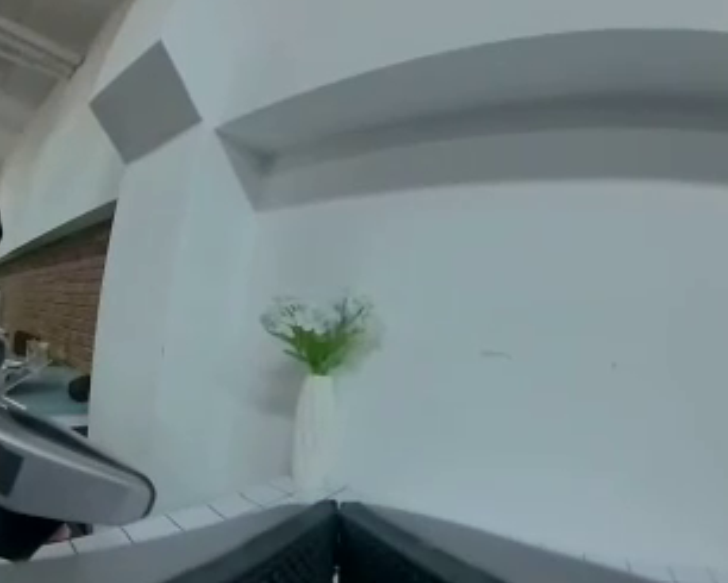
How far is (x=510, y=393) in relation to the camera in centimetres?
51.3

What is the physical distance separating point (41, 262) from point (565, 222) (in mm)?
2761

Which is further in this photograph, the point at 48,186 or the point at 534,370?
the point at 48,186

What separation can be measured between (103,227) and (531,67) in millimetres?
1654

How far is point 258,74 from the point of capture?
2.258 feet

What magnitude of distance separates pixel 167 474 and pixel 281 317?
1.476 feet

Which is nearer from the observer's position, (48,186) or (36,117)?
(48,186)

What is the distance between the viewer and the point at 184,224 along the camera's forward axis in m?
0.684

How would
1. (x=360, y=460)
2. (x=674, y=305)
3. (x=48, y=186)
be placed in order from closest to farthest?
(x=674, y=305)
(x=360, y=460)
(x=48, y=186)

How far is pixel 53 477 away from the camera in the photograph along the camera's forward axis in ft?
0.356

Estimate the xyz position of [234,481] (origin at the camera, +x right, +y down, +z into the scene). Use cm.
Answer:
(-30.7, 45.3, 75.2)

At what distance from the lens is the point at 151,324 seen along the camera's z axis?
0.683m

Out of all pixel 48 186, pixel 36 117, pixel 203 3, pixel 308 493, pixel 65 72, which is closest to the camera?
pixel 308 493

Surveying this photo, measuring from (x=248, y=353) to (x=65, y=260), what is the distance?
160.6 centimetres

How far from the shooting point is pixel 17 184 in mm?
2336

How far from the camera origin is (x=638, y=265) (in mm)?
450

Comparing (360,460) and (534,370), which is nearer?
(534,370)

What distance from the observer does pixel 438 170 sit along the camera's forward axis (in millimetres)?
623

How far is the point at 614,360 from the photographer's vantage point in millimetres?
448

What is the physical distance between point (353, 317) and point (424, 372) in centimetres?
15.0

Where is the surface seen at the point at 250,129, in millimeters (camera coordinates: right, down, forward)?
(-244, -360, 737)

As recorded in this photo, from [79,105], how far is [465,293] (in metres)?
2.338

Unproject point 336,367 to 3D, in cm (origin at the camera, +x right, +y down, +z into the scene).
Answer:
(-5.1, 14.5, 66.8)
